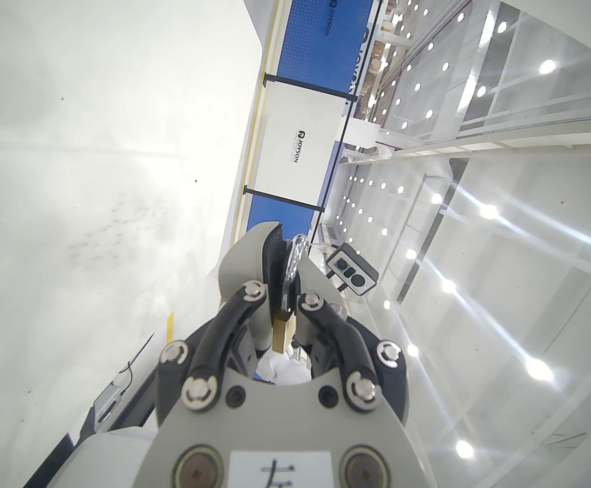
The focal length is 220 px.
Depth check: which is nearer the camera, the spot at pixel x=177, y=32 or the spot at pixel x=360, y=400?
The spot at pixel x=360, y=400 is closer.
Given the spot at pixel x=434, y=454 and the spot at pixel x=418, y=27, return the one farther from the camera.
Looks like the spot at pixel x=418, y=27.
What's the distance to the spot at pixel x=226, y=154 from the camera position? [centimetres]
Estimated at 49.2 centimeters.
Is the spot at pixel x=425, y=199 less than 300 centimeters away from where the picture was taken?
No
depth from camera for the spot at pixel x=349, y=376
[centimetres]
The spot at pixel x=349, y=376 sits about 6.3 centimeters away.
